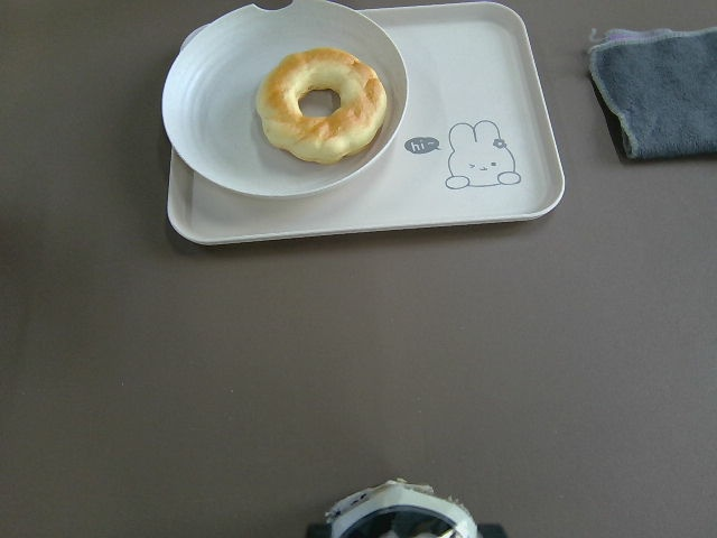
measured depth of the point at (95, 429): 13.8 inches
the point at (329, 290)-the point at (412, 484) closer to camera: the point at (412, 484)
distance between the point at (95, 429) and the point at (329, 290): 7.3 inches
